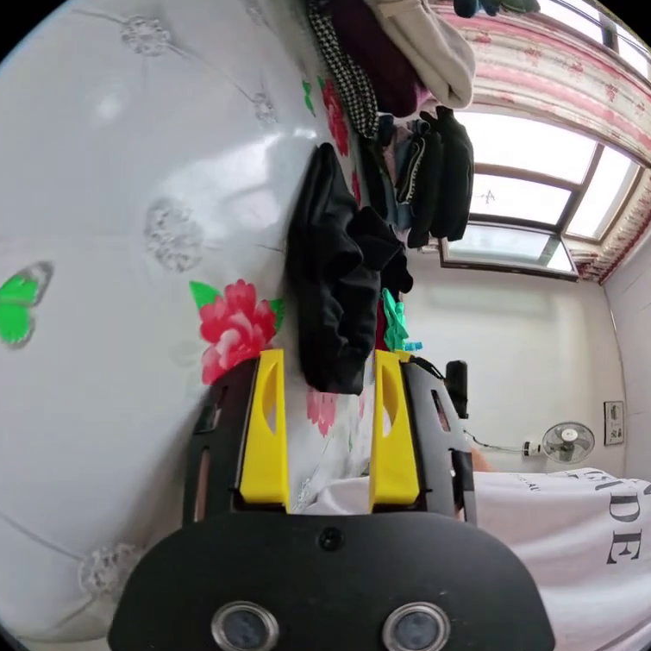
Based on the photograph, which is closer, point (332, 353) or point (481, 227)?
point (332, 353)

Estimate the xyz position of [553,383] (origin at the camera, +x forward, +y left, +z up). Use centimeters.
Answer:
(131.5, -176.8, -39.6)

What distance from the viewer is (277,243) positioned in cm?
16.1

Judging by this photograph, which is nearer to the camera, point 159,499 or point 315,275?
point 159,499

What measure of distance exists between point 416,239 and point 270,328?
0.498m

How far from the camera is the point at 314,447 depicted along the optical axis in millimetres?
212

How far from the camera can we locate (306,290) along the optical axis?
171 millimetres

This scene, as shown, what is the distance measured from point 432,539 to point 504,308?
216.4 cm

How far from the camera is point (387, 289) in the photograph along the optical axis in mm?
717

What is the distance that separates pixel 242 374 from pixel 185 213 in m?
0.074

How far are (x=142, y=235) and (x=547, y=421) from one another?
86.73 inches

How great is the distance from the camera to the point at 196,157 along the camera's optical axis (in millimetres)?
87

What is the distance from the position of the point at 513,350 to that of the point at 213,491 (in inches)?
82.55

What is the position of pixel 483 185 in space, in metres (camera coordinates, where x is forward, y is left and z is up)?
(1.477, -1.204, 1.130)

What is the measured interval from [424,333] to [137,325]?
195.0cm

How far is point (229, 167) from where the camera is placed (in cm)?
10.9

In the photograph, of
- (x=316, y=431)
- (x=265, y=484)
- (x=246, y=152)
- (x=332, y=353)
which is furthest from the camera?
(x=316, y=431)

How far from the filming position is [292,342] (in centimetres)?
18.3

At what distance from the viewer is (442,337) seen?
175.6 cm

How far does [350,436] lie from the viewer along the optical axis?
349 millimetres

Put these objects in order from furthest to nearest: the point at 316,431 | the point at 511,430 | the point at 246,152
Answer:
the point at 511,430
the point at 316,431
the point at 246,152

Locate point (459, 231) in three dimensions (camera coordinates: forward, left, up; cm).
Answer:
(51.1, -31.9, 23.5)

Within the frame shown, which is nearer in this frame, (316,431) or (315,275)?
(315,275)
